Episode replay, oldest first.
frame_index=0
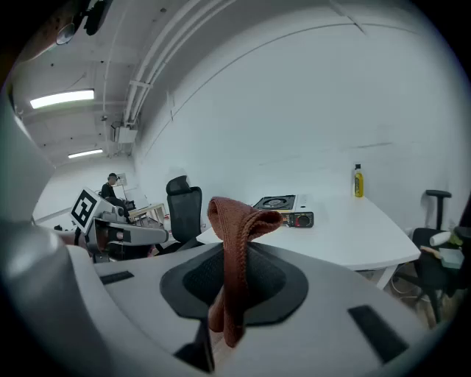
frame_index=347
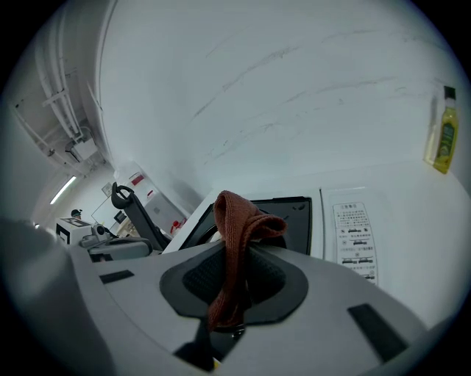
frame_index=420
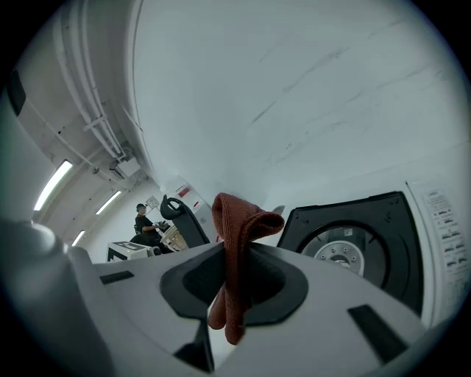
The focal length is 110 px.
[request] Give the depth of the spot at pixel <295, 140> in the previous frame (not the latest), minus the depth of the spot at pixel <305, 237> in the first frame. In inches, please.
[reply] -4.6 in.
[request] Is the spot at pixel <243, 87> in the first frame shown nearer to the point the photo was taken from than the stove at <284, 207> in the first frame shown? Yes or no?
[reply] No.
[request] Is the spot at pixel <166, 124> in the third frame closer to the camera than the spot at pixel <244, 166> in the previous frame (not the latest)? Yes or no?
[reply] No.
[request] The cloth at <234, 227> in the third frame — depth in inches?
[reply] ~3.7 in.
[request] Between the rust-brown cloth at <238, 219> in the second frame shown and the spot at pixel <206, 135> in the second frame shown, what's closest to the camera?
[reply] The rust-brown cloth at <238, 219> in the second frame shown.
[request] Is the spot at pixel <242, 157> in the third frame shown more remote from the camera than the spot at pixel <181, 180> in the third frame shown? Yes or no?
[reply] No.
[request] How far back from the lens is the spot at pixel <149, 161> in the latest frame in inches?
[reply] ~85.2 in.
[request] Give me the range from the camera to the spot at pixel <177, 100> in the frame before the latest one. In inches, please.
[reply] ~12.0 in.
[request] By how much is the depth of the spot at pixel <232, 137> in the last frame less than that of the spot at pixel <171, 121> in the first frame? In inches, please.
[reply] 42.7 in.
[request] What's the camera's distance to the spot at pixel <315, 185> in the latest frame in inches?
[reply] ~13.7 in.
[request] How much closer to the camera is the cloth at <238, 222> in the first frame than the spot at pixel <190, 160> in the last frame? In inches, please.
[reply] 28.4 in.
